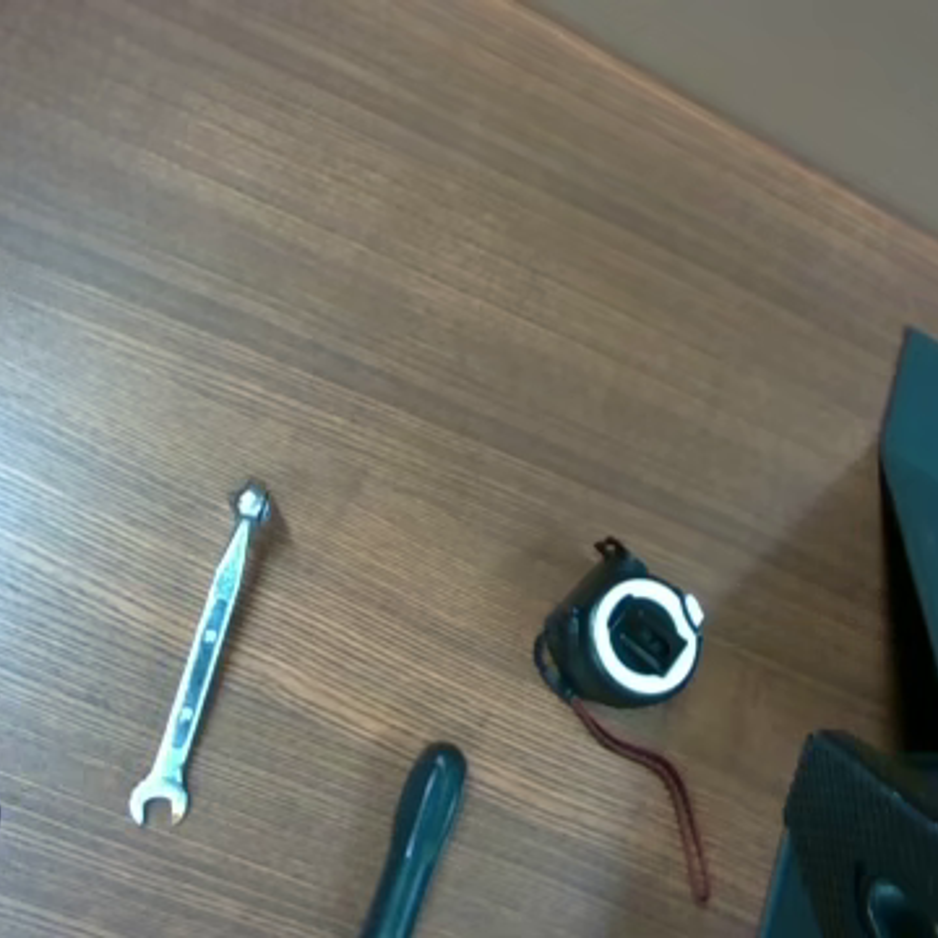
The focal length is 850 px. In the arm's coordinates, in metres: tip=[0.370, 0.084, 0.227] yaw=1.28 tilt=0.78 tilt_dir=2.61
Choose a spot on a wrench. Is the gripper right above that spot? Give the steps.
Wrench: pixel (162, 785)
Going straight down, the gripper lands at: (248, 741)
Error right in the image ≈ -0.030 m
Error up in the image ≈ -0.015 m
Image right, in the arm's axes = (cos(yaw), sin(yaw)) = (cos(1.28), sin(1.28)) = (0.287, 0.958)
Image up, in the arm's axes = (-sin(yaw), cos(yaw)) = (-0.958, 0.287)
Move = error right * image right + error up * image up = -0.030 * (0.287, 0.958) + (-0.015) * (-0.958, 0.287) = (0.006, -0.033) m
Target = tip + move = (0.370, 0.084) + (0.006, -0.033) = (0.376, 0.051) m
Length of the move = sqrt(0.006^2 + (-0.033)^2) = 0.034 m
Lined up (within 0.02 m)? 0.034 >= 0.02, so no
